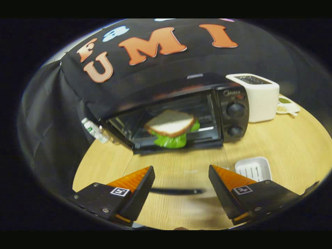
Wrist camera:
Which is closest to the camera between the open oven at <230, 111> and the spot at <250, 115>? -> the open oven at <230, 111>
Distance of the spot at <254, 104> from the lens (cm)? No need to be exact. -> about 24 cm
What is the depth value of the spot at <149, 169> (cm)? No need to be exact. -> about 14 cm
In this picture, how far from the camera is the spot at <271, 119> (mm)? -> about 243 mm
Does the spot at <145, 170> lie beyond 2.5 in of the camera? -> yes
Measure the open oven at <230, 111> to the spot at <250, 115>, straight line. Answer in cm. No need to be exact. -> about 15 cm
